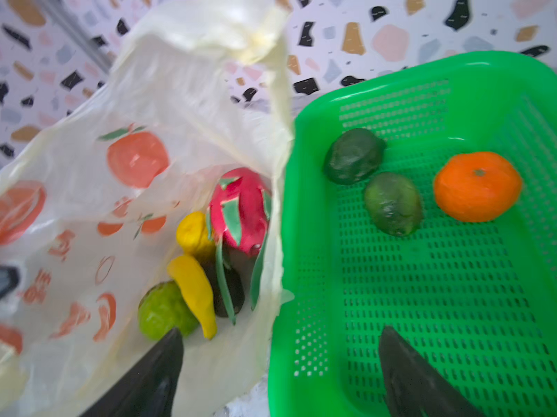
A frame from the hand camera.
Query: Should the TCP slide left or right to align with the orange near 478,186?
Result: Right.
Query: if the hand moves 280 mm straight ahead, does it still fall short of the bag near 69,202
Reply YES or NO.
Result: NO.
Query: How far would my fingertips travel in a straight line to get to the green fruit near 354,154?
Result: 261 mm.
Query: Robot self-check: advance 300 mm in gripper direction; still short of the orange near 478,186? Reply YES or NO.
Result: NO.
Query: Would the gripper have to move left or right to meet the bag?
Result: Left.
